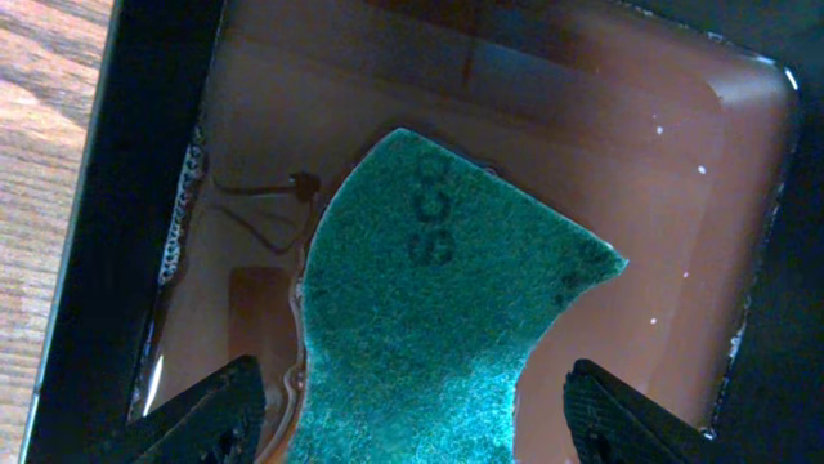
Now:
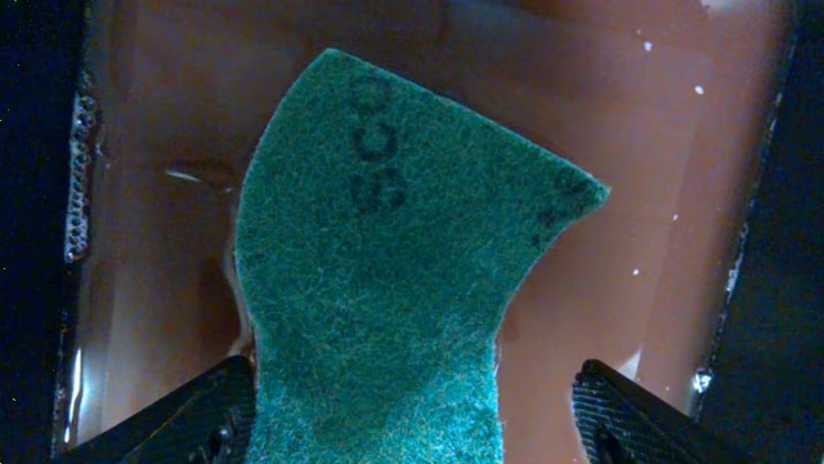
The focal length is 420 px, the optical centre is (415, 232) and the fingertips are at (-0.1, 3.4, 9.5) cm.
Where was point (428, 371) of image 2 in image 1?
[455, 407]
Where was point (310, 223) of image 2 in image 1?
[371, 269]
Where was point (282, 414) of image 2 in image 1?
[325, 432]
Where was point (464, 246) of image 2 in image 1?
[497, 300]
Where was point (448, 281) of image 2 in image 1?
[482, 329]
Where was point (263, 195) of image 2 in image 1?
[333, 242]
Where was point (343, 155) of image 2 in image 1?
[404, 215]
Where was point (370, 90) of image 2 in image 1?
[432, 165]
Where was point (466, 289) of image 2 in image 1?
[496, 337]
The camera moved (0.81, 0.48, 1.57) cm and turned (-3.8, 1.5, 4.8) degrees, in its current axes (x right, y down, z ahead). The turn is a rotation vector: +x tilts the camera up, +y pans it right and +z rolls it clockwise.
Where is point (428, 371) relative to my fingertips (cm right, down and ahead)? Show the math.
Match in image 1: (455, 407)
Lens distortion: small
Without the rotation = (455, 407) rotated by (3.8, -1.5, -4.8) degrees = (456, 371)
Disparity in x = 456 - 428 = 28 px
Pixels from centre = 456 - 415 = 41 px
Depth = (focal length · move right - pixels from centre · move ahead) / disparity = (420 · 0.81 - 41 · 1.57) / 28 = (340.2 - 64.37) / 28 = 275.83 / 28 = 9.9 cm
Right of the camera = (x - centre x) · depth / focal length = (428 - 415) · 9.9 / 420 = 0.3 cm
Down from the camera = (y - centre y) · depth / focal length = (371 - 232) · 9.9 / 420 = 3.3 cm
From the fingertips = (right, down, depth) - fingertips = (0.3, 3.3, 9.9) - (-0.1, 3.4, 9.5) = (0.4, -0.1, 0.4) cm
Between the fingers? yes
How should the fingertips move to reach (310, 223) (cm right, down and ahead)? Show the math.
Match in image 1: (371, 269)
Lens distortion: small
Without the rotation = (371, 269) rotated by (3.8, -1.5, -4.8) degrees = (362, 245)
Disparity in x = 362 - 310 = 52 px
Pixels from centre = 362 - 415 = -53 px
Depth = (focal length · move right - pixels from centre · move ahead) / disparity = (420 · 0.81 - (-53) · 1.57) / 52 = (340.2 - (-83.21)) / 52 = 423.41 / 52 = 8.1 cm
Right of the camera = (x - centre x) · depth / focal length = (310 - 415) · 8.1 / 420 = -2.0 cm
Down from the camera = (y - centre y) · depth / focal length = (223 - 232) · 8.1 / 420 = -0.2 cm
From the fingertips = (right, down, depth) - fingertips = (-2.0, -0.2, 8.1) - (-0.1, 3.4, 9.5) = (-1.9, -3.6, -1.4) cm
Between the fingers? no
